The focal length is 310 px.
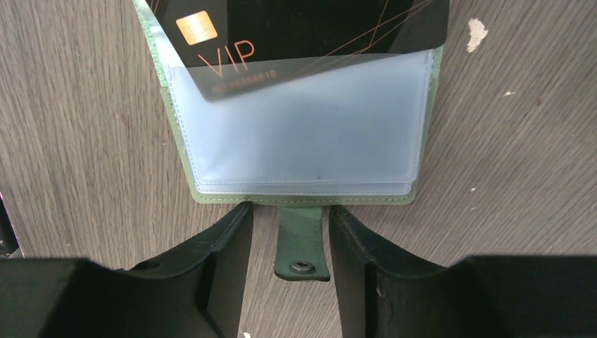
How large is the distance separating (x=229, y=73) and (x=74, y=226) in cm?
13.4

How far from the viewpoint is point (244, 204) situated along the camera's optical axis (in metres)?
0.138

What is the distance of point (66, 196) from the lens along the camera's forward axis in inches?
6.15

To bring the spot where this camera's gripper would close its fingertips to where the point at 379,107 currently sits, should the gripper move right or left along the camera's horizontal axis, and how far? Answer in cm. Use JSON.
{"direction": "right", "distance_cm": 3.4}

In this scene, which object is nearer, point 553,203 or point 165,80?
point 165,80

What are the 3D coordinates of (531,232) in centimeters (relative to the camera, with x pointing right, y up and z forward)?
(11.7, -2.9, 14.9)

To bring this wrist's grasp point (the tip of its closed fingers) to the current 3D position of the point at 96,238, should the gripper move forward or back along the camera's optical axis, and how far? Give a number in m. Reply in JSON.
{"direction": "forward", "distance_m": 0.023}

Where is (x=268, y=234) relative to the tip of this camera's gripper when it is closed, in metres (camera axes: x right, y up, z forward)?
(-0.011, -0.015, 0.012)

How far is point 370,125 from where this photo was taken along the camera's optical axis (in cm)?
11.5

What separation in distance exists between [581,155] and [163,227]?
19.7 cm

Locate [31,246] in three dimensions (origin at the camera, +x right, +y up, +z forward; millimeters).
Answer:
(-158, -44, 181)

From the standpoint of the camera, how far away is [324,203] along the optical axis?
5.44 inches

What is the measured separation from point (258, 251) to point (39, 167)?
0.381 feet

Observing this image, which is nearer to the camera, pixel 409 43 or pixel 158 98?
pixel 409 43

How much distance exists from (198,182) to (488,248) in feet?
0.490

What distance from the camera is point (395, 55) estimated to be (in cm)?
10.1

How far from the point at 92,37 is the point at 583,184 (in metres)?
0.210

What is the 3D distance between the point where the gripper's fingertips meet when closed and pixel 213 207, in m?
0.038

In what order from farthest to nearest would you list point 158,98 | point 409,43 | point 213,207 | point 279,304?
1. point 279,304
2. point 213,207
3. point 158,98
4. point 409,43

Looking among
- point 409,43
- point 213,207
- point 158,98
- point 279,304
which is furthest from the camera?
point 279,304

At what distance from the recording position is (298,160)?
0.411ft

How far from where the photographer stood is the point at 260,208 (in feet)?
0.500

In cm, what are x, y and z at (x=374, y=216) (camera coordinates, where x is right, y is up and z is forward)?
(3.9, -2.2, 15.0)

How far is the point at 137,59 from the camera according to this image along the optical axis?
115 millimetres

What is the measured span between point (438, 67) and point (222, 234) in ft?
0.308

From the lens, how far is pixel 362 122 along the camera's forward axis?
0.114m
